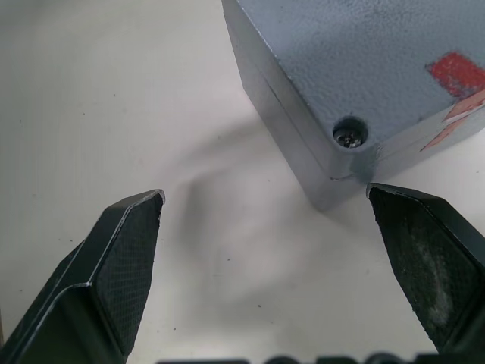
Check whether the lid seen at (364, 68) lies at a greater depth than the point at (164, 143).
No
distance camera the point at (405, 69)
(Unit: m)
0.074 m
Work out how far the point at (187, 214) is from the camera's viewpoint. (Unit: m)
0.129 m
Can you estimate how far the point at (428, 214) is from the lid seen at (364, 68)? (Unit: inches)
1.5 in
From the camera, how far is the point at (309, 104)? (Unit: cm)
7.3 cm
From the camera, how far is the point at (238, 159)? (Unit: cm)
13.4 cm
